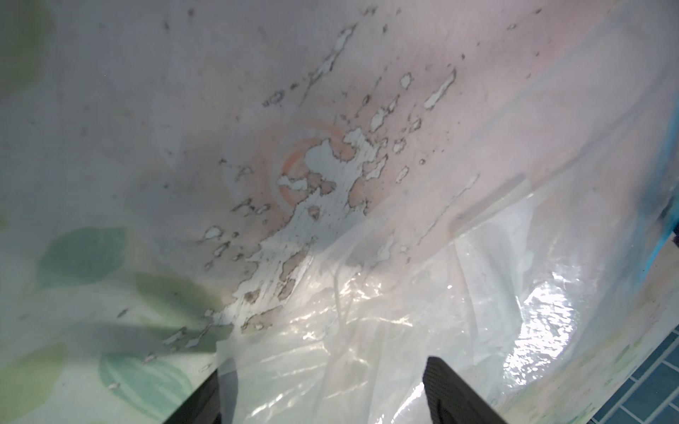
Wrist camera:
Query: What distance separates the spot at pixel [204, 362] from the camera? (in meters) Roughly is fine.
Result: The z-distance from the camera to the spot at pixel [204, 362] is 0.10 m.
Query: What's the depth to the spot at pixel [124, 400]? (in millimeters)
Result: The estimated depth of the spot at pixel [124, 400] from the camera is 94 mm.
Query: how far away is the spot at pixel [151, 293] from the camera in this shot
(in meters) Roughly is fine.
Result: The z-distance from the camera to the spot at pixel [151, 293] is 0.08 m.
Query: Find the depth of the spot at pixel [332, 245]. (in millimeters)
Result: The camera sees the spot at pixel [332, 245] at a depth of 101 mm.
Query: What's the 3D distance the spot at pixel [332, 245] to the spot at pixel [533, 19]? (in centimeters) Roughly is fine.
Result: A straight line from the spot at pixel [332, 245] to the spot at pixel [533, 19] would be 11 cm long.
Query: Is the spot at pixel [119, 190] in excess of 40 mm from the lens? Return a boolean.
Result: true
